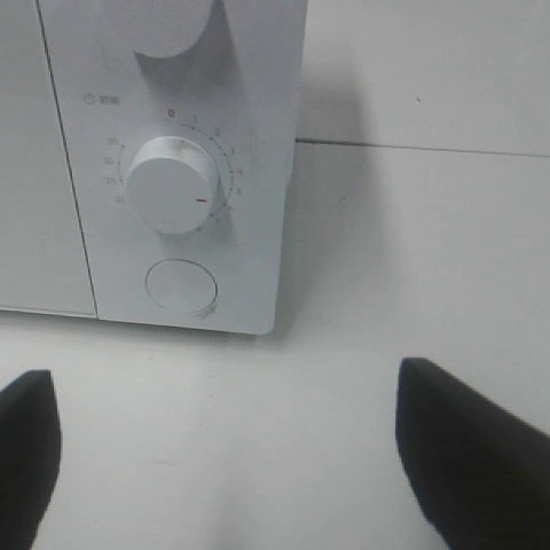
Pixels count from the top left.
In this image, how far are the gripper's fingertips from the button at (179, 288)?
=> 0.157 meters
